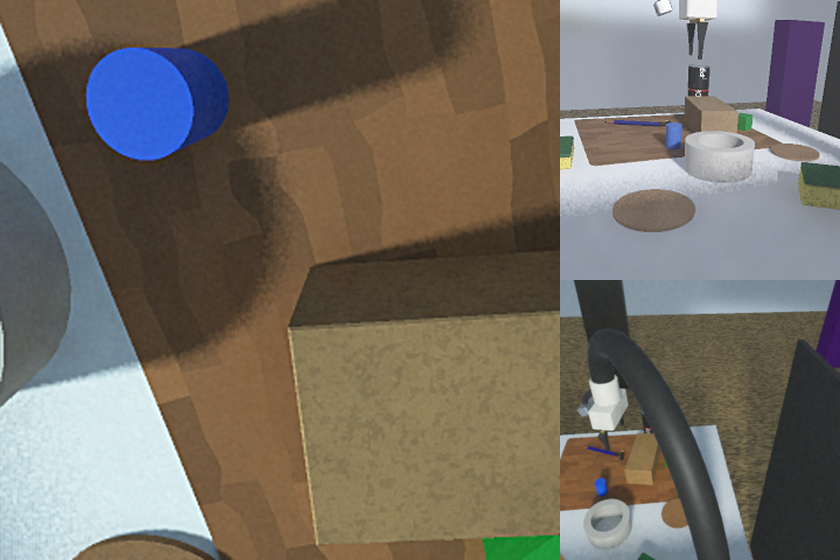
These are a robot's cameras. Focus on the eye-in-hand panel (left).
- Estimate the camera's range to the cylinder seen at (156, 99). Report lengths in cm. Roughly is fine.
- 19cm
- Now find how far the cylinder seen at (156, 99) is from the surface at (417, 329). Report lengths in cm. Roughly is fine.
- 10cm
- checking depth order, the surface at (80, 8) or the surface at (417, 329) nearer the camera?
- the surface at (417, 329)
